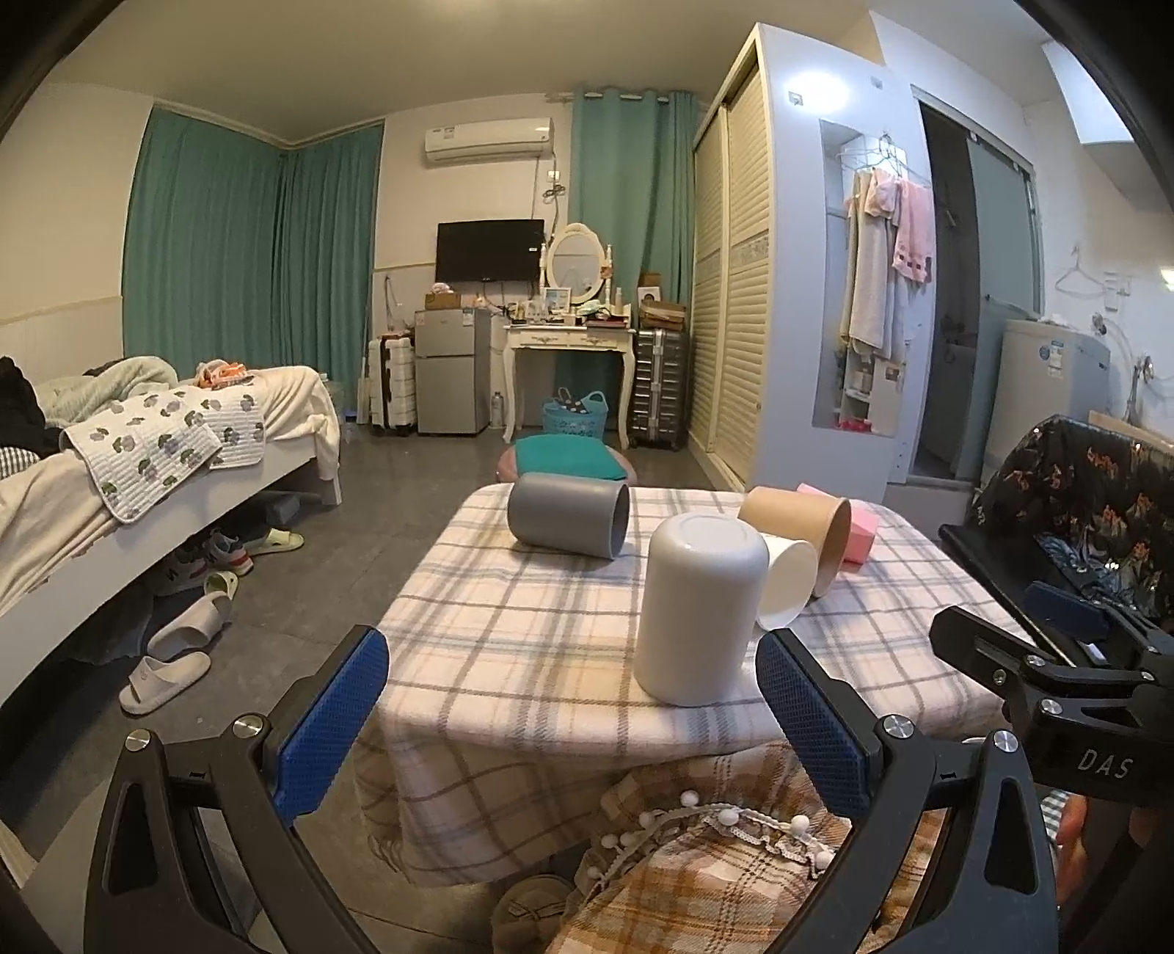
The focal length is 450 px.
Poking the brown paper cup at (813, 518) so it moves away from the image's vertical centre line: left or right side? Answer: left
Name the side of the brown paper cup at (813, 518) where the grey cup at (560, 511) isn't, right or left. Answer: right
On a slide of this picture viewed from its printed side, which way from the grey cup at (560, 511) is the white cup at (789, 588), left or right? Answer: right
